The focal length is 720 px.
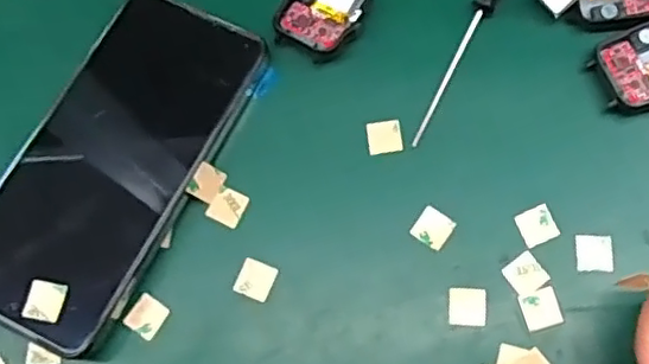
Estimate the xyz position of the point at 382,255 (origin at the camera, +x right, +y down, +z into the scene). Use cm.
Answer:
(2.6, 3.2, 31.9)

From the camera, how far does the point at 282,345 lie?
31.7cm

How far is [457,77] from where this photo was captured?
1.093 ft

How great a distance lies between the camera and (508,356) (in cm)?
29.9

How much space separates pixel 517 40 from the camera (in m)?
0.331

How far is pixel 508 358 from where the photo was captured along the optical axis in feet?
0.981

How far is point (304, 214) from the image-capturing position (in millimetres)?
330

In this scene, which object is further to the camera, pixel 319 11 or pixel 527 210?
pixel 319 11

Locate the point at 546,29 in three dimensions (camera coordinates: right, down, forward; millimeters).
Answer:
(105, -73, 329)

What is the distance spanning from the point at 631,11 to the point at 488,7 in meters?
0.068

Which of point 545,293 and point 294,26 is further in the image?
point 294,26

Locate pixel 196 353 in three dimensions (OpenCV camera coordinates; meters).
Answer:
(-0.055, 0.074, 0.325)

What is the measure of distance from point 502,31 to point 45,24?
229 millimetres

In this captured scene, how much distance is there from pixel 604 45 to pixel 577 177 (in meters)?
0.064

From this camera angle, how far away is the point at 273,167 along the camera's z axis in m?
0.337

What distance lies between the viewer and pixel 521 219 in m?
0.314

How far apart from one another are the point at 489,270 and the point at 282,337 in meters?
0.094

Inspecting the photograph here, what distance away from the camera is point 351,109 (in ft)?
1.113

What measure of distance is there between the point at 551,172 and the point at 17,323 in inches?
9.34

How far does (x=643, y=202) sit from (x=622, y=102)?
4.6 cm
